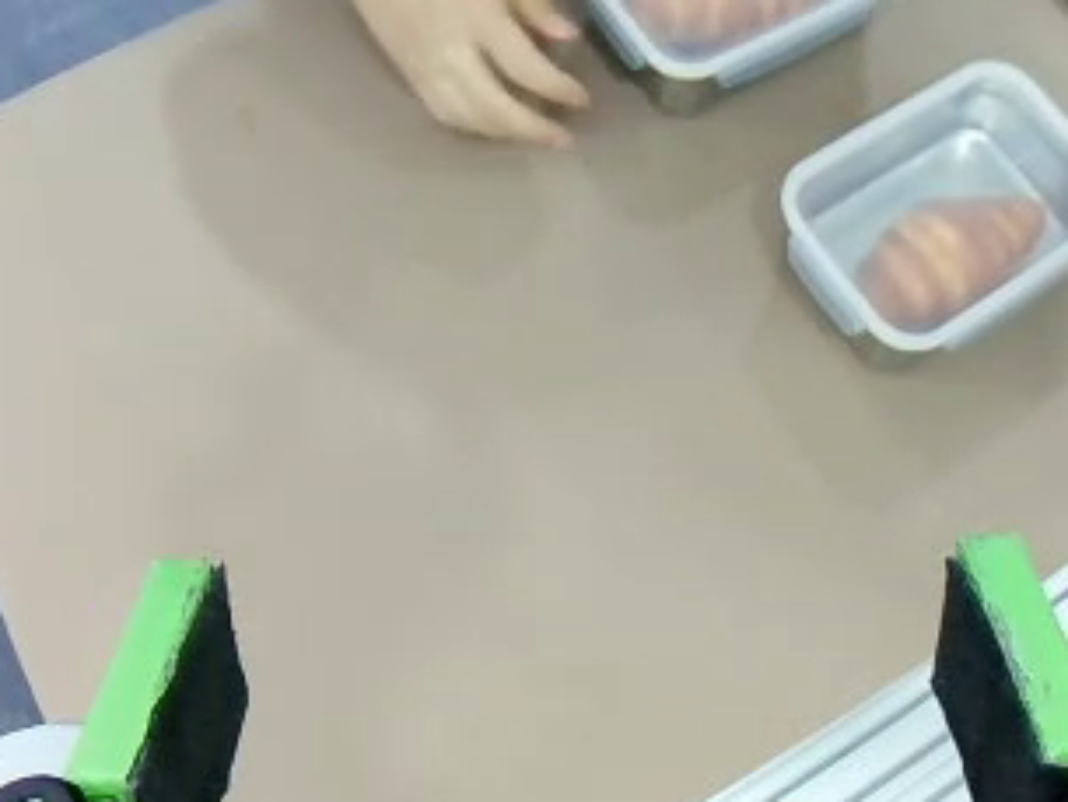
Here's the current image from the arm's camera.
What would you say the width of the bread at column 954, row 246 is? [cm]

Around 6.8 cm.

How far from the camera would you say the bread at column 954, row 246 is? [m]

Around 0.714 m.

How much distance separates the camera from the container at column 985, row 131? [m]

Around 0.786 m.

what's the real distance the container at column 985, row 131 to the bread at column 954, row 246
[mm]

Around 111 mm.

